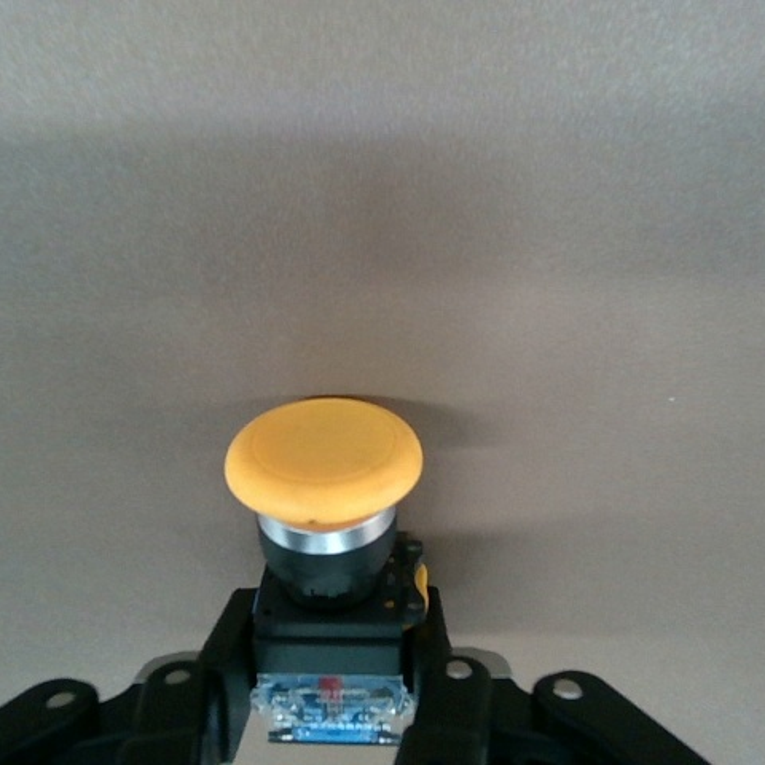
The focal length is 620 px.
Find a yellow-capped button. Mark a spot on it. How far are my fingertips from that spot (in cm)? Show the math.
Where the fingertips would meet: pixel (336, 622), depth ≈ 16.4 cm
Yellow-capped button: pixel (317, 462), depth ≈ 11.9 cm
Ahead = object depth - fingertip depth = 11.9 - 16.4 = -4.5 cm
Right of the fingertips ≈ -0.1 cm
Down from the fingertips ≈ -4.8 cm
Distance = √(ahead² + right² + down²) = √((-4.5)² + (-0.1)² + (-4.8)²) = 6.6 cm
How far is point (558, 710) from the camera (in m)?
0.103
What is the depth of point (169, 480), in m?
0.149
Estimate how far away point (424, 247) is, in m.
0.124
